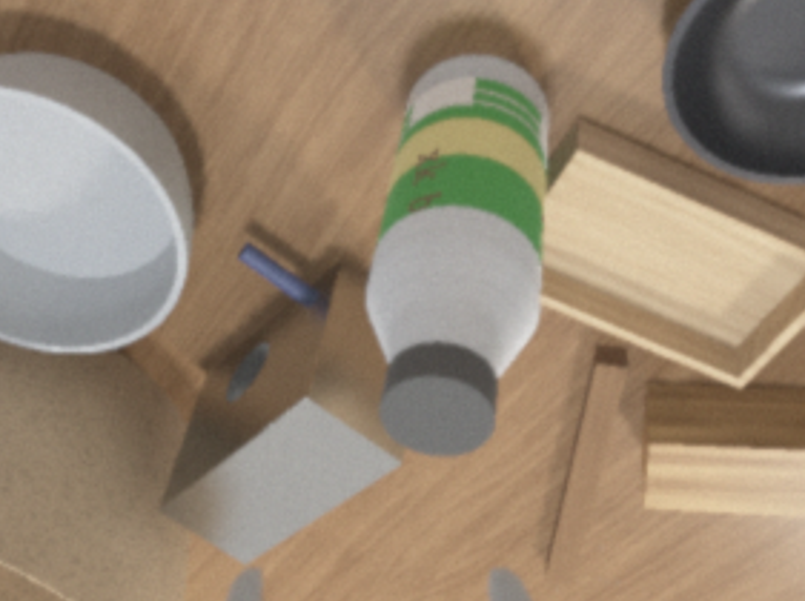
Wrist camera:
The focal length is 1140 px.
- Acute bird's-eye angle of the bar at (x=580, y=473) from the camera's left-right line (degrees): 87 deg
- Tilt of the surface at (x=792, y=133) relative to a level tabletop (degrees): 51 deg
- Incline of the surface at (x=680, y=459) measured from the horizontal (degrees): 2 deg
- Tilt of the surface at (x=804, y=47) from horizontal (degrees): 0 deg
